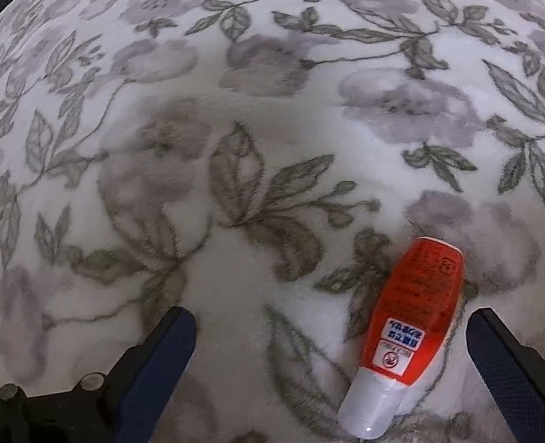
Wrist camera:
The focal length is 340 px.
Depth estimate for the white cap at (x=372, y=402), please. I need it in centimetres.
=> 10 cm
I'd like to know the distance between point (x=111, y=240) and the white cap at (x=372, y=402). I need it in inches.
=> 5 in
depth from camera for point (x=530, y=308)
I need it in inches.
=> 4 in
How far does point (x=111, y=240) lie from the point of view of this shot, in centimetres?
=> 15 cm
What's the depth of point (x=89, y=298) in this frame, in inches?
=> 5 in
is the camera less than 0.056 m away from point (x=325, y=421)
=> nope
